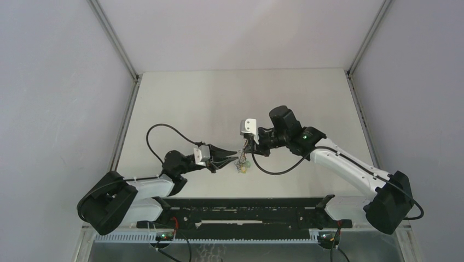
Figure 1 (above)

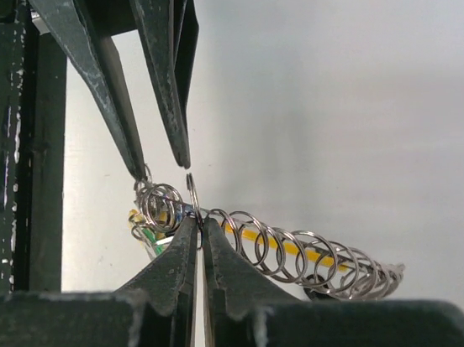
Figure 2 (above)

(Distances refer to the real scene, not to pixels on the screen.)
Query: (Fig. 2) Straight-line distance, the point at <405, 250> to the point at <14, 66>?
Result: 41.2 centimetres
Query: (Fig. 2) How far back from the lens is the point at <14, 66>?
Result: 33.2 centimetres
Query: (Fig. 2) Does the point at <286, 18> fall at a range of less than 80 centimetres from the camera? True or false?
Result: true
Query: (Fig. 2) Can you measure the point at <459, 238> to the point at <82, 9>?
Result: 38.1 centimetres
